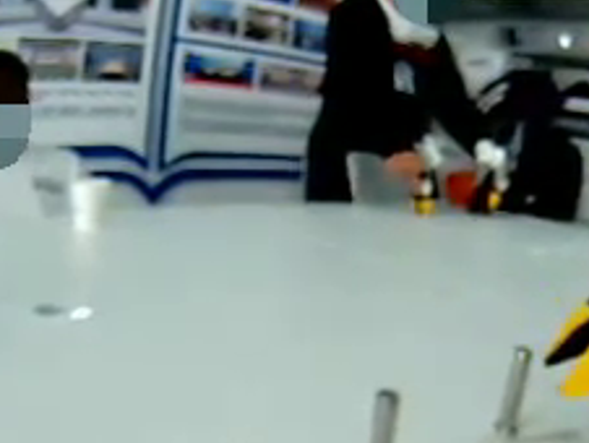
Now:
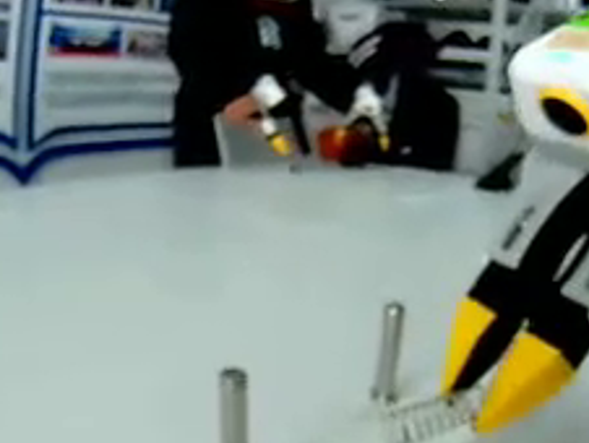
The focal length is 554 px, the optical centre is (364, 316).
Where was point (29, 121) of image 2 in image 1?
[162, 143]
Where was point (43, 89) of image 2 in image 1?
[176, 114]
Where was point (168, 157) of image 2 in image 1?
[298, 190]
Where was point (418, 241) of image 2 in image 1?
[542, 289]
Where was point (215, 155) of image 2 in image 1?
[347, 191]
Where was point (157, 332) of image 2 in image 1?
[303, 353]
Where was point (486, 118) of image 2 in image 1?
out of view
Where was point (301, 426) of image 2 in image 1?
out of view
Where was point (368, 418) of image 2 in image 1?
out of view
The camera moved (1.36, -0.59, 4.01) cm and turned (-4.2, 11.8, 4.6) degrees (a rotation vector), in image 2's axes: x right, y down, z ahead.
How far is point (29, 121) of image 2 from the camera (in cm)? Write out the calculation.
In image 1: (162, 143)
Lens distortion: too large to triangulate
Depth by eye ≈ 188.5 cm
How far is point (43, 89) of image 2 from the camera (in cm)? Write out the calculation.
In image 1: (176, 114)
Lens distortion: too large to triangulate
Depth by eye ≈ 188.6 cm
